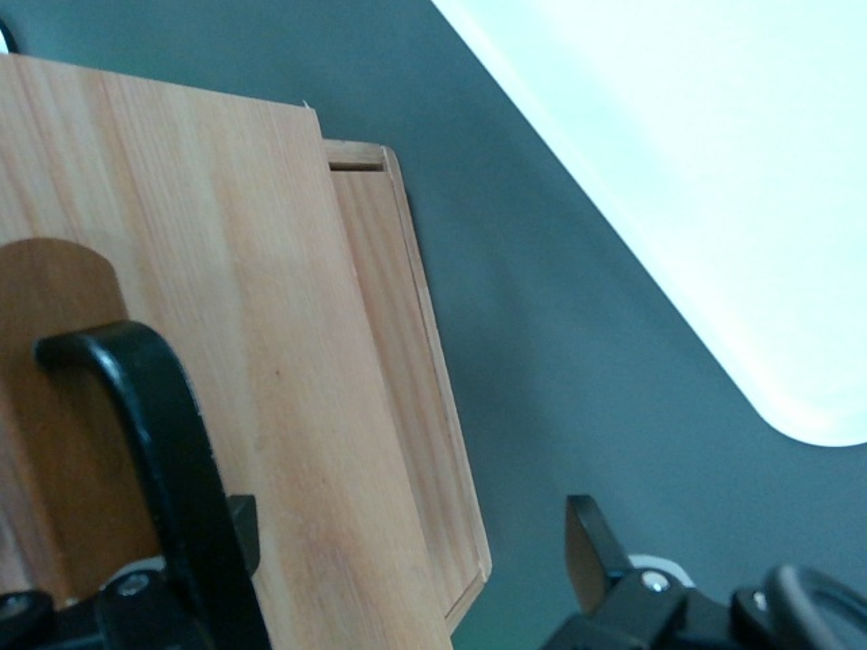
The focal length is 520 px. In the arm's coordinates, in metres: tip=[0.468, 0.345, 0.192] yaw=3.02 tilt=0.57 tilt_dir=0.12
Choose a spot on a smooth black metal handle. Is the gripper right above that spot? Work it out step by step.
Smooth black metal handle: pixel (163, 447)
Spot straight below the gripper: (407, 504)
Gap right in the image ≈ -0.015 m
Gap up in the image ≈ 0.042 m
Image right, in the arm's axes = (cos(yaw), sin(yaw)) = (cos(3.02), sin(3.02)) = (-0.993, 0.121)
Image up, in the arm's axes = (-sin(yaw), cos(yaw)) = (-0.121, -0.993)
Move = gap right × image right + gap up × image up = -0.015 × (-0.993, 0.121) + 0.042 × (-0.121, -0.993) = (0.010, -0.044) m
Target = tip + move = (0.468, 0.345) + (0.010, -0.044) = (0.478, 0.301) m
Distance to move = √(0.010² + (-0.044)²) = 0.045 m
Lined up (within 0.02 m)? 0.045 ≥ 0.02, so no
